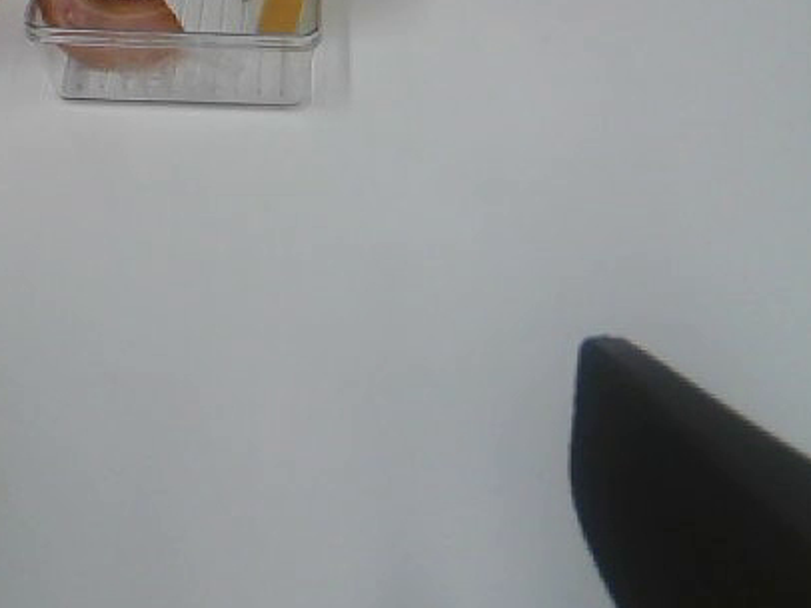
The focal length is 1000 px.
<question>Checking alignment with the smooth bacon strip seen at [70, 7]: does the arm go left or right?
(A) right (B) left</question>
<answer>B</answer>
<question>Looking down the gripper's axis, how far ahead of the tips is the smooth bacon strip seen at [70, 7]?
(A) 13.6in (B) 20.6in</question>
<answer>A</answer>
